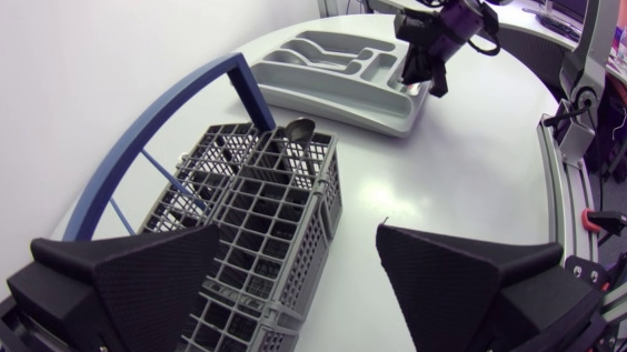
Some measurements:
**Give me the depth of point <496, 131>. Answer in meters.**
Point <496, 131> sits about 0.344 m away.

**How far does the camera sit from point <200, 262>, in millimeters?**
Its depth is about 84 mm.

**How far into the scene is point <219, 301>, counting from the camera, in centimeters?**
It's about 14.2 cm away.

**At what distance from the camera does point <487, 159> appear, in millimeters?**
315 mm.

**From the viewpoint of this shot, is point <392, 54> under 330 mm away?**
No

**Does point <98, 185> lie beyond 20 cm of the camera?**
No

